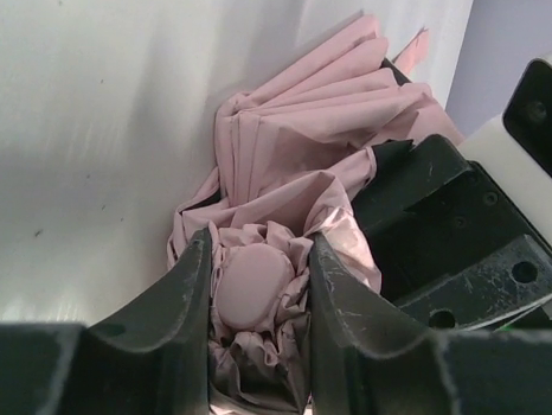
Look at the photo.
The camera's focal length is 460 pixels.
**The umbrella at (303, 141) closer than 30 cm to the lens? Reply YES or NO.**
YES

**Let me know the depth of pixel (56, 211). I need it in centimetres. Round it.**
12 cm

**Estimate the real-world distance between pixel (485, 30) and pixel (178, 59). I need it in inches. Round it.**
31 in

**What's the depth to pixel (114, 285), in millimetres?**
145 mm

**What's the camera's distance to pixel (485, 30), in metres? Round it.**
0.77 m

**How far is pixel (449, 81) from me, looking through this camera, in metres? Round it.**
0.68 m

